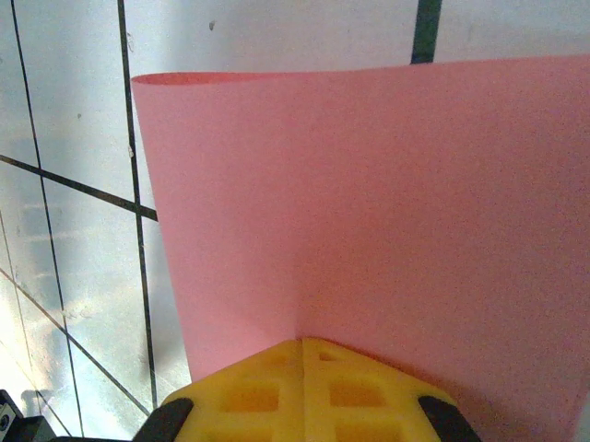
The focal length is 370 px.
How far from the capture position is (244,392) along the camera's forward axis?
0.071 m

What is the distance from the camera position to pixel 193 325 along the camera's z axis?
0.117 m

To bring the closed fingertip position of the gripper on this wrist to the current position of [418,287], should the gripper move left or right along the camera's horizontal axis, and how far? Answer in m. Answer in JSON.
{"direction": "right", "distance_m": 0.021}

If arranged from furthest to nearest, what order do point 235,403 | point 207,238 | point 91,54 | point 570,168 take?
point 91,54
point 207,238
point 235,403
point 570,168

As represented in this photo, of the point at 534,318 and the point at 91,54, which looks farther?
the point at 91,54

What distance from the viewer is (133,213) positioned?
0.137 metres

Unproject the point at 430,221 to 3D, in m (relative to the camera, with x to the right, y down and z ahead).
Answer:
(0.023, -0.001, 0.062)

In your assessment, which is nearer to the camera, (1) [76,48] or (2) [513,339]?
(2) [513,339]

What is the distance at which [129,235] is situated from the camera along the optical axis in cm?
14.3

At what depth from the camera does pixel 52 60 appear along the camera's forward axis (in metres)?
0.155

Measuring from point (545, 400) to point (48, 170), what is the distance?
21.6 centimetres

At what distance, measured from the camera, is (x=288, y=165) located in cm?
7.6

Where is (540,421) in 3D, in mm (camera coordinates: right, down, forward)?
(42, 33, 61)

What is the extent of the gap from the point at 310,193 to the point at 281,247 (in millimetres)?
16

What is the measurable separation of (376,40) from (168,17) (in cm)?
6.6

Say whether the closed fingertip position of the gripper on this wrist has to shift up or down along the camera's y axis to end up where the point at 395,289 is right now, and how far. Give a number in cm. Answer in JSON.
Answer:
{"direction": "up", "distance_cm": 2.2}

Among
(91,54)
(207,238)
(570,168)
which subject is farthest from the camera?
(91,54)

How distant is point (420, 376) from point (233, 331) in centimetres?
5.4

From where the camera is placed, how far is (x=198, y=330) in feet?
0.381

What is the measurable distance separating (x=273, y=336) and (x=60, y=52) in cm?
14.5

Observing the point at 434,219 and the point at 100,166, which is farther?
the point at 100,166

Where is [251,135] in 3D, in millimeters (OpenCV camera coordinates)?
(-10, -20, 80)

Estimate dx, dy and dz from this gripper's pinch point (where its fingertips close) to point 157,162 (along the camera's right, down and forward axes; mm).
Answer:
(-42, -53, 13)

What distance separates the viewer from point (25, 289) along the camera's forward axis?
26.3 centimetres

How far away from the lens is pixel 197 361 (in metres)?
0.122

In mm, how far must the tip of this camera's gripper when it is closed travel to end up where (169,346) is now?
72

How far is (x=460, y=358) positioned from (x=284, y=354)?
0.036 meters
